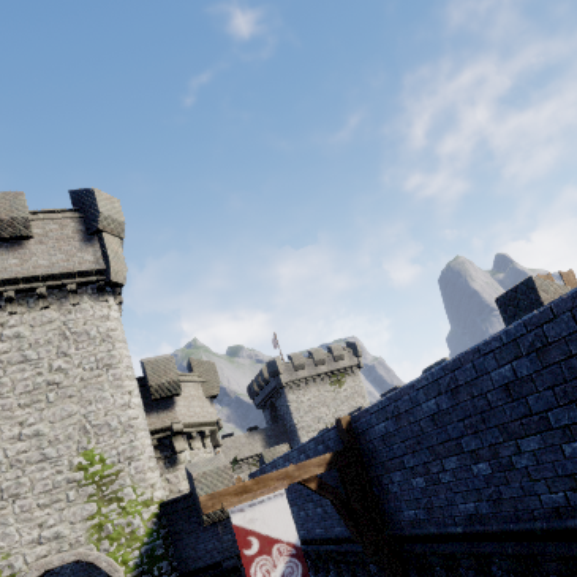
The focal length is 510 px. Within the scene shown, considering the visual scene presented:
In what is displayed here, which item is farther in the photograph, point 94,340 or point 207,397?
point 207,397

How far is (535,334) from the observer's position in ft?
18.9

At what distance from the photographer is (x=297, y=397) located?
5583 centimetres

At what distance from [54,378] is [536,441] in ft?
59.0

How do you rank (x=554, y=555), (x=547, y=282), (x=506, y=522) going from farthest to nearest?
(x=547, y=282) → (x=506, y=522) → (x=554, y=555)

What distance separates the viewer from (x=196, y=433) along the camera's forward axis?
25721mm

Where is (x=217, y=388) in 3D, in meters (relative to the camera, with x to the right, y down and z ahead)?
(-3.58, 5.40, 27.22)

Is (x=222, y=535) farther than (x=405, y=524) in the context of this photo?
Yes

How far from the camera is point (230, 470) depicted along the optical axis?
18.0m

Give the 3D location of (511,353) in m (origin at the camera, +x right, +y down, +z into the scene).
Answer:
(2.90, 0.85, 6.14)

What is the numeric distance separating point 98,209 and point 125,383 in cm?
705

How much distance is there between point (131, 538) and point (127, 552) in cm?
47

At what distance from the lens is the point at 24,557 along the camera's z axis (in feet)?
55.6

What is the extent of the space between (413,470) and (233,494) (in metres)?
3.45

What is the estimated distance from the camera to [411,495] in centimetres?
880

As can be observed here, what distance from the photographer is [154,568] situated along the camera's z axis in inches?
693

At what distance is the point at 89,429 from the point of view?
1917 cm

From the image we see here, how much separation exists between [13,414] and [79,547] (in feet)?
16.7

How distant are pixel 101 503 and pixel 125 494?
2.56ft

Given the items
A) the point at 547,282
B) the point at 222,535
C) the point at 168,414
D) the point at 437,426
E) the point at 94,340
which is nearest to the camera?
the point at 437,426

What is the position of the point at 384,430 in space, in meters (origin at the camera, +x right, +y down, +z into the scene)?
(1.89, 2.78, 9.40)

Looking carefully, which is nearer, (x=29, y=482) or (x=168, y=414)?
(x=29, y=482)

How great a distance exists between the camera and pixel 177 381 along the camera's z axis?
24.4 meters
